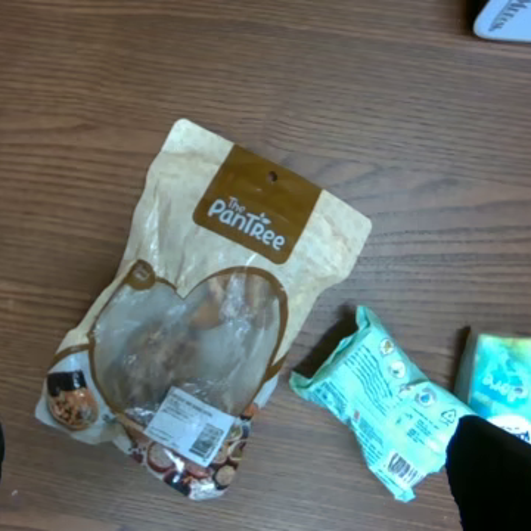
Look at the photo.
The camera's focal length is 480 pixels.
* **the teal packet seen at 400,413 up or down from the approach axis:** down
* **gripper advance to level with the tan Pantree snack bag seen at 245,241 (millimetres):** 214
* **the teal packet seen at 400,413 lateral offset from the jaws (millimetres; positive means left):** -120
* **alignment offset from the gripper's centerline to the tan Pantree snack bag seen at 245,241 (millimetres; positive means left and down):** [-17, 49]
